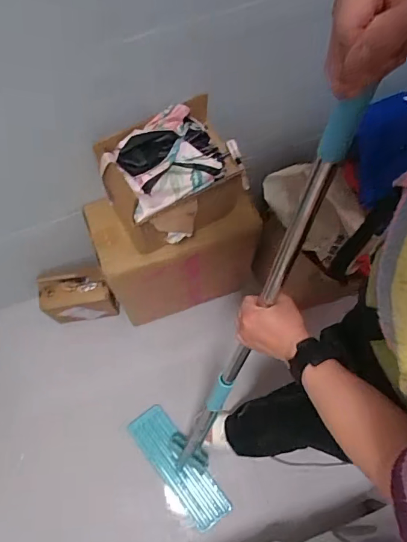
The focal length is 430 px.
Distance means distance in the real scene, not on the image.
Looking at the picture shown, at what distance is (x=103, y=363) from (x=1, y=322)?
498 millimetres

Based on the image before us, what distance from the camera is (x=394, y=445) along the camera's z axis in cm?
39.0

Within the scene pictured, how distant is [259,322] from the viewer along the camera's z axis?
1.753 ft

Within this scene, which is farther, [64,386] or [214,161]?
[64,386]

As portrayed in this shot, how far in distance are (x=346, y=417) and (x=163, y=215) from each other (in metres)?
0.436

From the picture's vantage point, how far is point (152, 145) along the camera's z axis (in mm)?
742

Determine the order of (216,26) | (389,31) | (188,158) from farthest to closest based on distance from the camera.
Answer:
(188,158) > (216,26) > (389,31)

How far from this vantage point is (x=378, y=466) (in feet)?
1.261

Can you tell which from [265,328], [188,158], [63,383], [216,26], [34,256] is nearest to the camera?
[265,328]

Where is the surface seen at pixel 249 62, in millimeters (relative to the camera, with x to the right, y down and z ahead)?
(77, -351, 761)

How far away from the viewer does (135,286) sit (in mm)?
975

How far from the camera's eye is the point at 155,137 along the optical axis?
74.1cm

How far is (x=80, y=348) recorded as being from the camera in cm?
190.8

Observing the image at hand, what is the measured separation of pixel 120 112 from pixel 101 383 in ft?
5.011

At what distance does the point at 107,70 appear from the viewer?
671mm

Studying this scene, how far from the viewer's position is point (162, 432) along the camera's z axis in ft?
3.676

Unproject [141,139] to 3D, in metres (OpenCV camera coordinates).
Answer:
(-0.105, -0.219, 0.735)

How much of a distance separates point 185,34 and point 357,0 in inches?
17.24

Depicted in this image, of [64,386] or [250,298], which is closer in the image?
[250,298]

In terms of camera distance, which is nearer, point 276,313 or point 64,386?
point 276,313

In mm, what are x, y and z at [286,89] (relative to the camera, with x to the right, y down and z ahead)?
(154, -338, 844)

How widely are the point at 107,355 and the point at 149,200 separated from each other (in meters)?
1.390

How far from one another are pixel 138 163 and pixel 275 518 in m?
0.942
